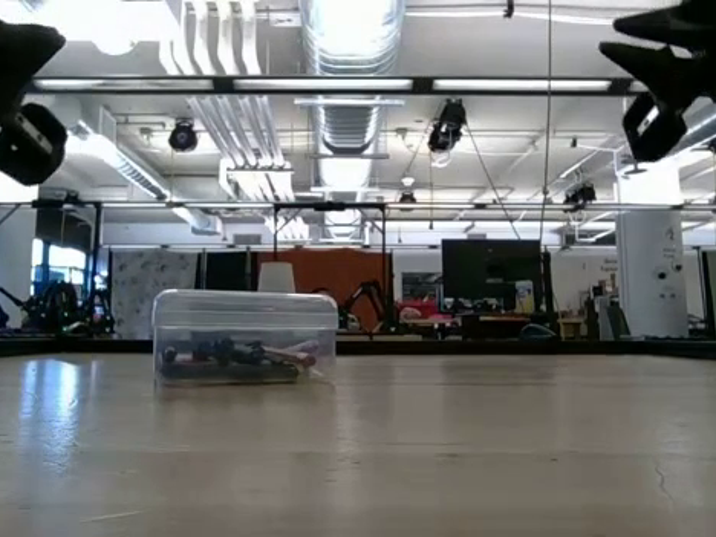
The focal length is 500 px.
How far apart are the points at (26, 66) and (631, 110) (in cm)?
49.7
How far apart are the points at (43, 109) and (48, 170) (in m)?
0.052
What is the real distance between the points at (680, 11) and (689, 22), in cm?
2.0
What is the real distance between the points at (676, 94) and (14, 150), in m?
0.512
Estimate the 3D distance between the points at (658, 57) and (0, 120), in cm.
50.1
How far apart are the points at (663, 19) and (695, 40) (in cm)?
2.7
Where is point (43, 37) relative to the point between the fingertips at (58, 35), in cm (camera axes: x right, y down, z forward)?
-0.6, 0.5, -0.8
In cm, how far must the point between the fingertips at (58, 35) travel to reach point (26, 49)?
2.3
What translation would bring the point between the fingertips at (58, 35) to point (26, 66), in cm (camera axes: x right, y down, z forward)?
-2.3, 2.0, 0.1
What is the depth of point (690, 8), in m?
0.366
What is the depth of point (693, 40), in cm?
35.4
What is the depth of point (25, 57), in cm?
34.0
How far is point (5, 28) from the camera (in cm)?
33.6
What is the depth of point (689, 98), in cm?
40.1
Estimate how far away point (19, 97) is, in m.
0.379
